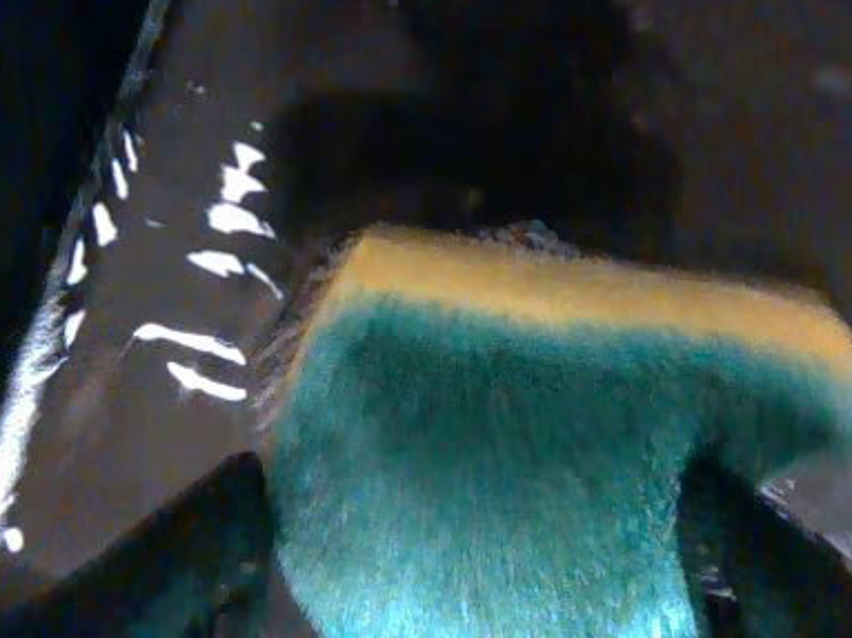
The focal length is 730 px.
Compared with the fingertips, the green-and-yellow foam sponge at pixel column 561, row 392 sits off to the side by 0.011 m to the right.
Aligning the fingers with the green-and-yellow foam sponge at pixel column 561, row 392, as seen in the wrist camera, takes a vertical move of 0.020 m up.
